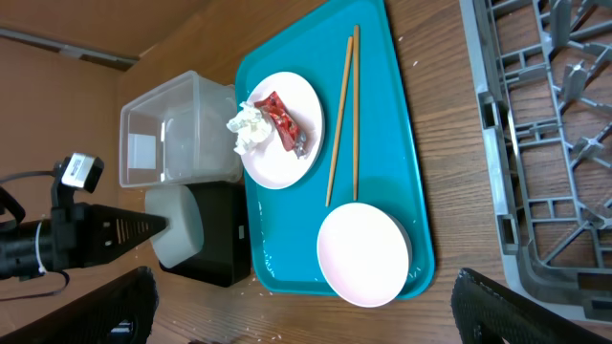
Q: Please determine the vector pointing from the gripper's fingertips to the red wrapper, with components in millimeters along the camera axes (x right, y down, z forward).
A: [-53, -141, 414]
